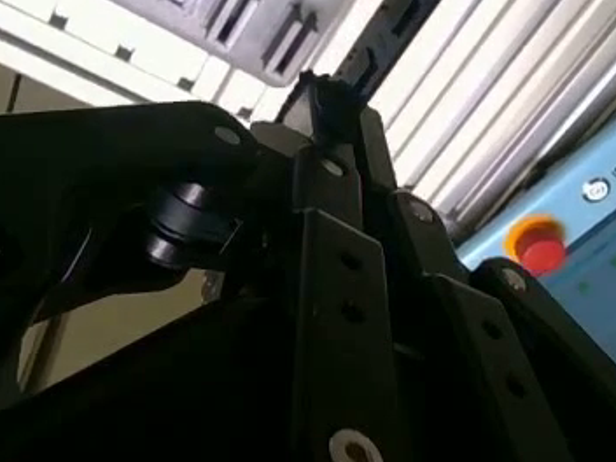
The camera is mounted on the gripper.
<question>Distance of pixel (x=84, y=263) from the lens?
A: 8.1 inches B: 38.4 inches C: 3.7 inches D: 17.6 inches</question>
<answer>C</answer>
<question>Distance of pixel (x=604, y=310) from the lens?
A: 19.1 inches B: 85.0 inches C: 40.3 inches</question>
<answer>A</answer>
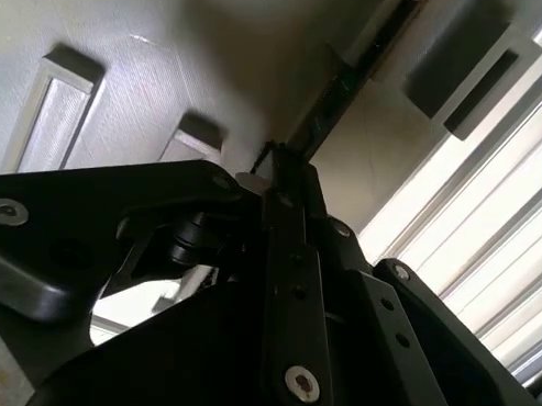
<question>Distance of pixel (x=80, y=302) from the lens?
A: 1.5 inches B: 2.6 inches C: 4.7 inches D: 8.3 inches</question>
<answer>B</answer>
<question>Distance of pixel (x=420, y=395) from the lens?
A: 0.6 inches B: 2.7 inches C: 1.3 inches D: 0.3 inches</question>
<answer>B</answer>
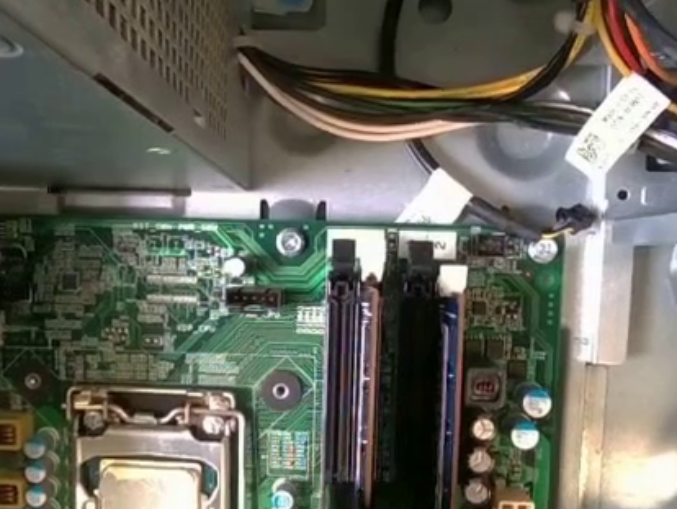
<question>Distance of pixel (x=169, y=118) from the lens?
A: 20.1 inches B: 11.9 inches C: 4.1 inches D: 7.0 inches</question>
<answer>C</answer>
<question>Distance of pixel (x=430, y=465) from the lens?
A: 4.2 inches B: 1.7 inches C: 2.7 inches D: 6.6 inches</question>
<answer>D</answer>
